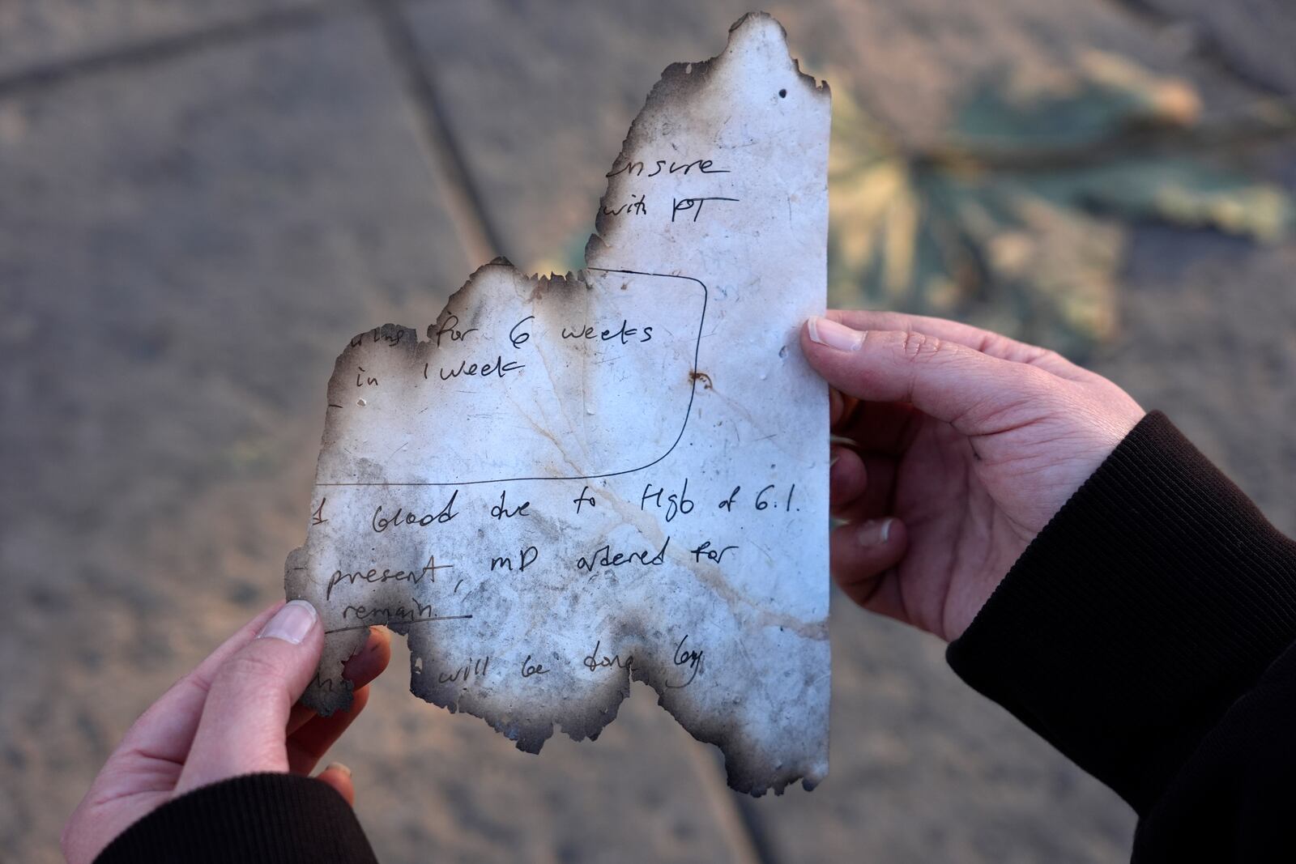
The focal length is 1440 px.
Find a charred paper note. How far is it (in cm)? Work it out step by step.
Pixel: (611, 449)
Opposite edges: (494, 721), (779, 28)
Apparent size = sqrt((779 - 494)**2 + (721 - 28)**2) = 749 px
True size ~ 19.0 cm
Distance from the camera = focal length * true size / apparent size = 1440 * 19.0 / 749 = 36.5 cm
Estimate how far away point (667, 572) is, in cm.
36.5
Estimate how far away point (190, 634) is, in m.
0.513
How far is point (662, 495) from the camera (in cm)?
36.7
